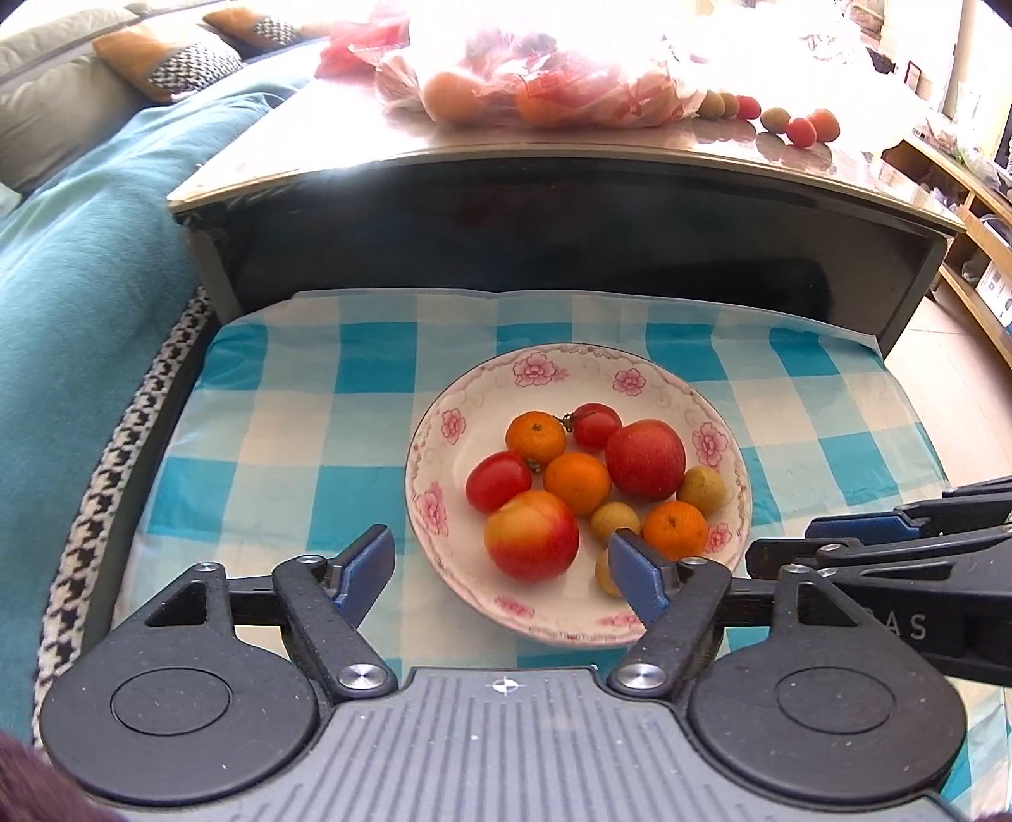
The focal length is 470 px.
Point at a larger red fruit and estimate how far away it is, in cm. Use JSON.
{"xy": [644, 454], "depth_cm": 23.3}
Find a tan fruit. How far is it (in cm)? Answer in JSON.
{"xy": [701, 489], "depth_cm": 23.1}
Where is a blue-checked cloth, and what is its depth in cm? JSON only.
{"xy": [286, 452], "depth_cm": 27.9}
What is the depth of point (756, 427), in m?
0.296
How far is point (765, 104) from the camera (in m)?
0.305
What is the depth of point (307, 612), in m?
0.077
